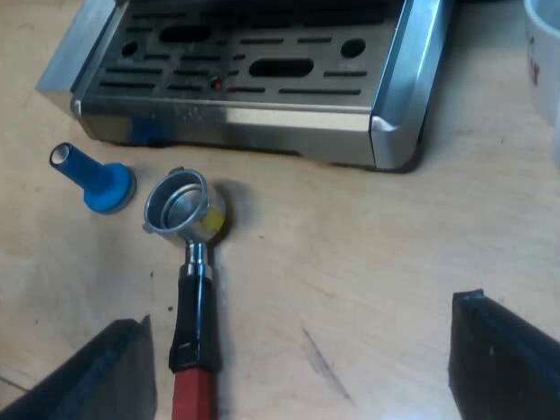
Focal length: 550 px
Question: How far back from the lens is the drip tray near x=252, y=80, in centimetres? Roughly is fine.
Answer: 44 cm

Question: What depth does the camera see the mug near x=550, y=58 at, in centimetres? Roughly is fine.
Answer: 33 cm

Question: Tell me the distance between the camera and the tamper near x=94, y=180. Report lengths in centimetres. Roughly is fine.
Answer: 49 cm

